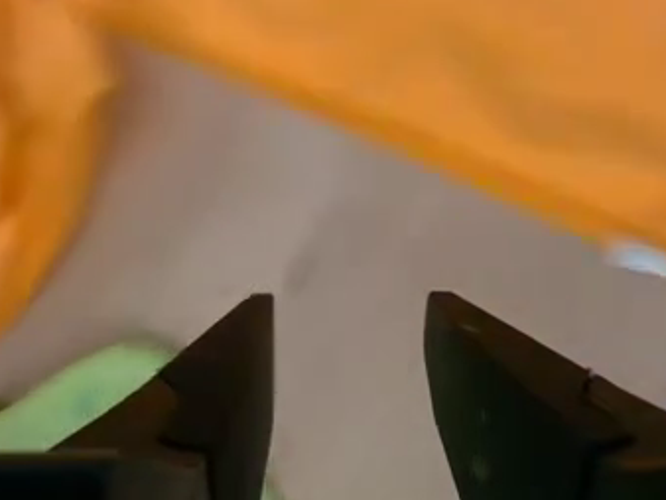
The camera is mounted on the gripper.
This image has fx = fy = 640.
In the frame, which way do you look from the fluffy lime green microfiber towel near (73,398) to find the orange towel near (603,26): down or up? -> Up.
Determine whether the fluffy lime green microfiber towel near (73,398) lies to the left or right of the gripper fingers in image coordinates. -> Left.
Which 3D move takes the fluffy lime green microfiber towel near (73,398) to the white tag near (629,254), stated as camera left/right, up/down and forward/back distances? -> Right 0.22 m; up 0.07 m; back 0.05 m.
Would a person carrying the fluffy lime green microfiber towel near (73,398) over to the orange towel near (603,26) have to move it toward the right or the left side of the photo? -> Right.
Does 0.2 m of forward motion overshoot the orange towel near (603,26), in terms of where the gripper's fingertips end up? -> Yes.
